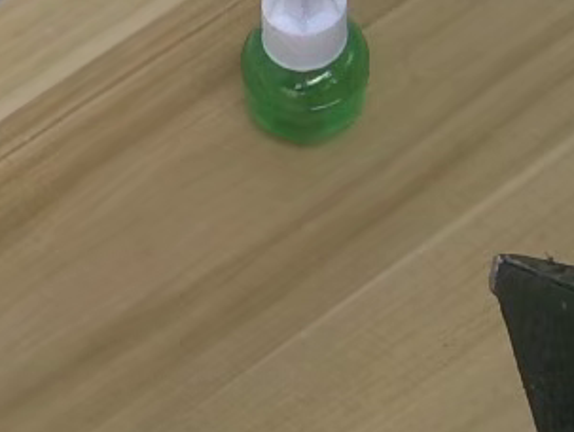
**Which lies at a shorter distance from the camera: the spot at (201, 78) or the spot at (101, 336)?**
the spot at (101, 336)

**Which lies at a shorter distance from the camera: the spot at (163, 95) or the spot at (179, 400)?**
the spot at (179, 400)

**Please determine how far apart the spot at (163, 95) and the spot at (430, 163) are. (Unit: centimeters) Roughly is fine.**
9 cm

